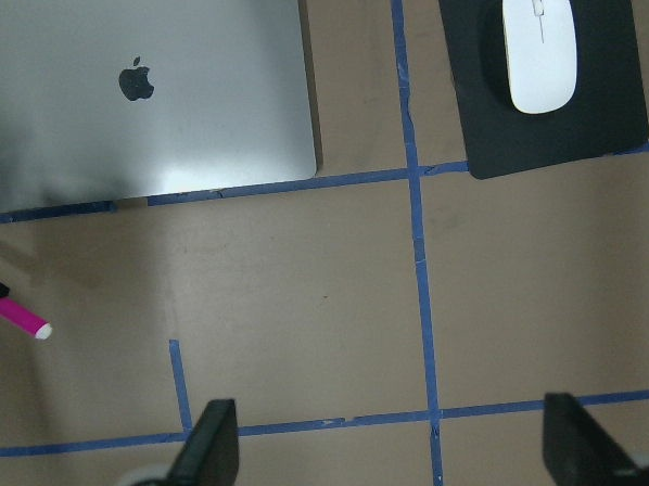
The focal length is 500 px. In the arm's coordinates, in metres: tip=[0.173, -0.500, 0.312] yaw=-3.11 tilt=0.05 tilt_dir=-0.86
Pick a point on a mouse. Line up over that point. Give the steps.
Mouse: pixel (536, 5)
Spot straight below the gripper: (373, 261)
Gap right in the picture ≈ 0.140 m
Gap up in the picture ≈ 0.217 m
Picture right, in the arm's axes = (cos(yaw), sin(yaw)) = (cos(-3.11), sin(-3.11)) = (-1.000, -0.032)
Picture up, in the arm's axes = (-sin(yaw), cos(yaw)) = (0.032, -1.000)
Move = gap right · picture right + gap up · picture up = 0.140 · (-1.000, -0.032) + 0.217 · (0.032, -1.000) = (-0.133, -0.221) m
Target = tip + move = (0.173, -0.500) + (-0.133, -0.221) = (0.040, -0.721) m
Distance to move = √((-0.133)² + (-0.221)²) = 0.258 m
Lined up to begin with (within 0.02 m)? 0.258 ≥ 0.02, so no
